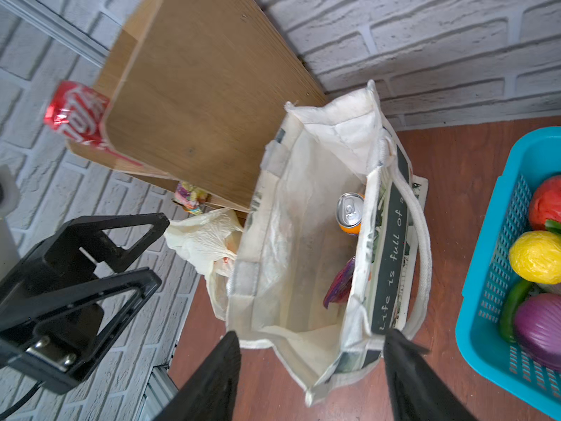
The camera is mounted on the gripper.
Prompt: After mirroring the image left-to-right, on which side of the gripper, right or left, would the orange soda can at [350, 204] sit?
Response: Left.

Prompt: From the camera's view, which way would the orange soda can at [350, 204] have to be slid to move it toward the gripper, left or right?
Response: Left.

Prompt: Using clock directions with 12 straight ahead, is the turquoise basket at [557, 145] nearer 3 o'clock or 9 o'clock for someone behind the camera facing the same way?
Response: 3 o'clock.

